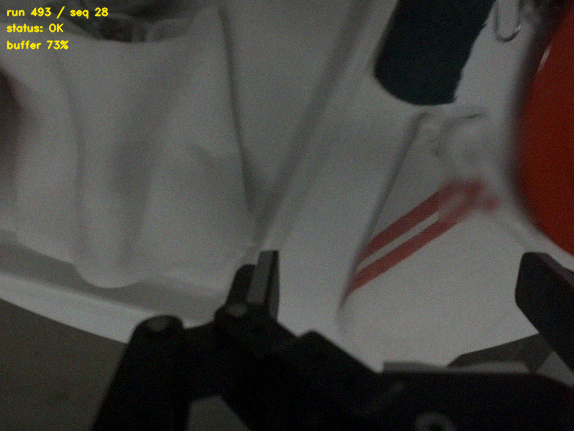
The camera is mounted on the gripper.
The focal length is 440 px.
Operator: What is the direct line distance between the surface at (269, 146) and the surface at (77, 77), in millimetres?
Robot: 110
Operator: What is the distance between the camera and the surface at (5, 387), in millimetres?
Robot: 1307
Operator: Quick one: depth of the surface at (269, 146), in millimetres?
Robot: 279
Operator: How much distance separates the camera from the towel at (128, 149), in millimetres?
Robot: 244
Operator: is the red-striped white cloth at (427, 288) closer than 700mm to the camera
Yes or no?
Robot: yes
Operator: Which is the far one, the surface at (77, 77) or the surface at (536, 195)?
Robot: surface at (536, 195)
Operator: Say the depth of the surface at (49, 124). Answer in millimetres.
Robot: 239
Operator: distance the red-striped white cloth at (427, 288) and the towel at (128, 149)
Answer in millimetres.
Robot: 205
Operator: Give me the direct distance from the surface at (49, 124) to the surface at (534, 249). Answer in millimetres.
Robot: 316
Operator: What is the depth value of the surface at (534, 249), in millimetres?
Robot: 303
